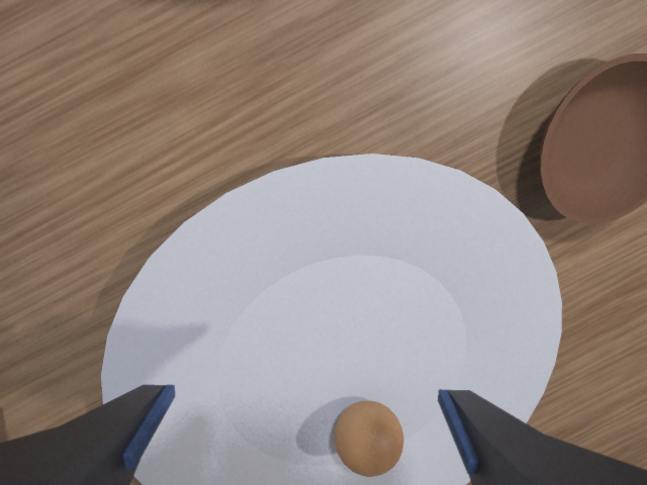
Would you say the ball at (369,439) lies more than 17 cm from where the camera is?
Answer:
yes
Depth reading at the bowl at (598,143)? A rough figure will do.
Answer:
22 cm
Is the plate at (335,321) less than 10 cm out from the lens?
Answer:
no
I'm trying to figure out if the point at (73,52) or the point at (193,422) is closer to the camera. Which?
Answer:
the point at (73,52)
What depth does the camera see the point at (506,395) at? A rough figure will do.
Answer:
26 cm
In this picture, how far from the camera is the point at (170,452)? A rough figure will do.
Answer:
23 cm
Which is nearer in depth, the point at (130,111) or the point at (263,312)?
Answer:
the point at (130,111)
